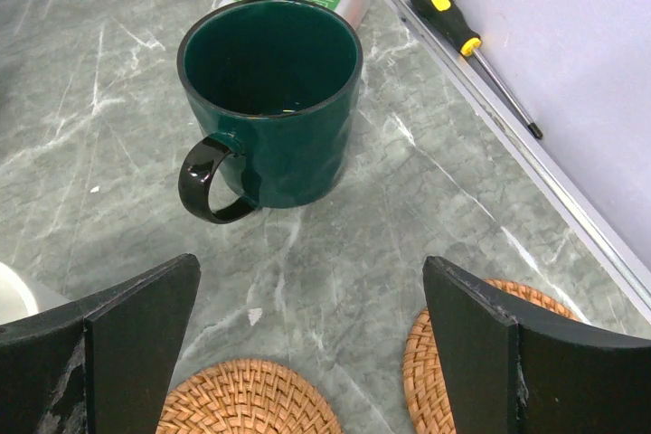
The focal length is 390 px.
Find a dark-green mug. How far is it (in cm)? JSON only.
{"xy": [269, 53], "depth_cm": 22.9}
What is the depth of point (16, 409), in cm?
6.1
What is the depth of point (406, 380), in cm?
19.1
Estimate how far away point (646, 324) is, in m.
0.211
